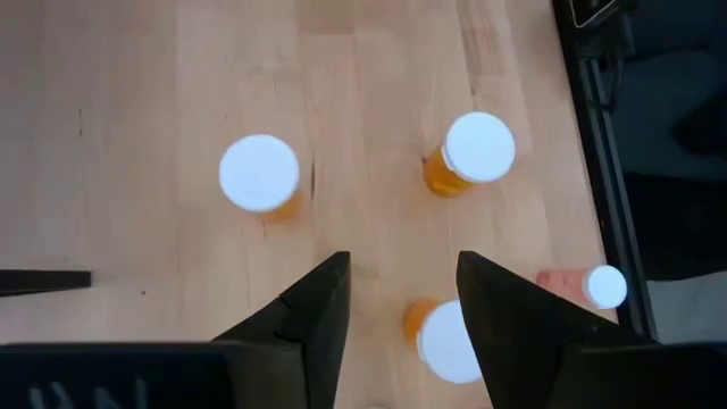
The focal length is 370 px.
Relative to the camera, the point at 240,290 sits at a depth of 9.9 inches.
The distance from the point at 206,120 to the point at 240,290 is 5.0 inches.
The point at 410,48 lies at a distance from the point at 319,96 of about 3.6 inches.
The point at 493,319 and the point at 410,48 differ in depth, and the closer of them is the point at 493,319.
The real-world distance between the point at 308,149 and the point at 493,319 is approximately 9.0 inches.
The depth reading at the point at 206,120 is 10.8 inches.
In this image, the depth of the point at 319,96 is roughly 11.5 inches.
